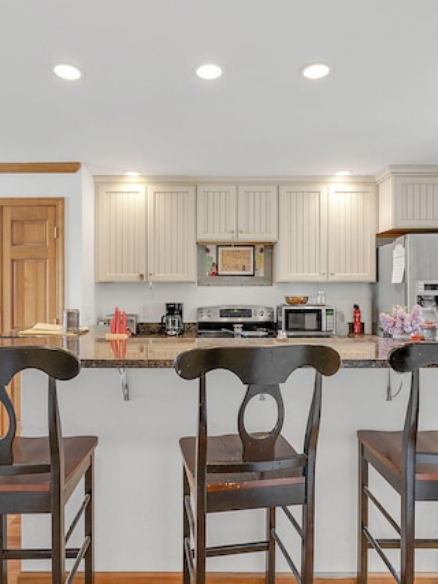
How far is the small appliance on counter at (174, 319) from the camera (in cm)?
421.5
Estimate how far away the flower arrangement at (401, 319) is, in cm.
202.3
